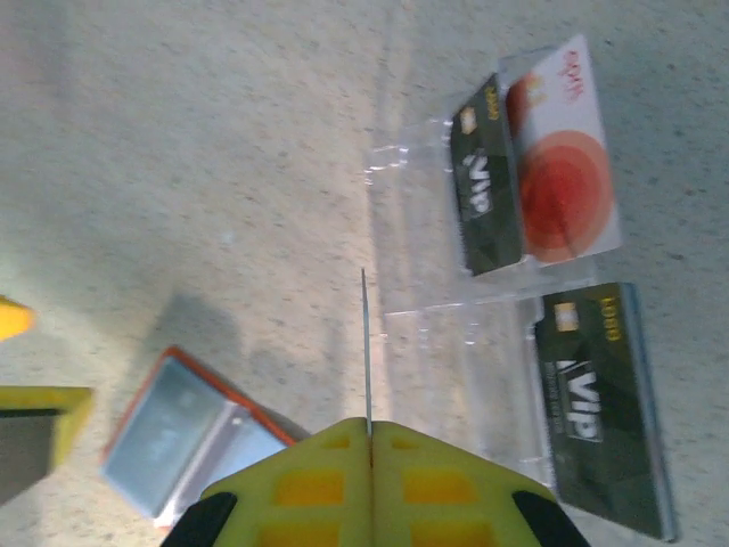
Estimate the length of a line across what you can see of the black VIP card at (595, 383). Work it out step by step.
Physical span ~ 8.6 cm
Opposite edges: (580, 289), (619, 523)
Apparent span = sqrt((619 - 580)**2 + (523 - 289)**2) = 237 px
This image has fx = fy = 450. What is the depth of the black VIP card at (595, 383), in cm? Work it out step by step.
Distance = focal length * physical span / apparent span = 450 * 8.6 / 237 = 16.3 cm
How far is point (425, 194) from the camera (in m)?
0.289
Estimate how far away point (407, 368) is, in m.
0.278
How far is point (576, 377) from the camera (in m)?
0.178
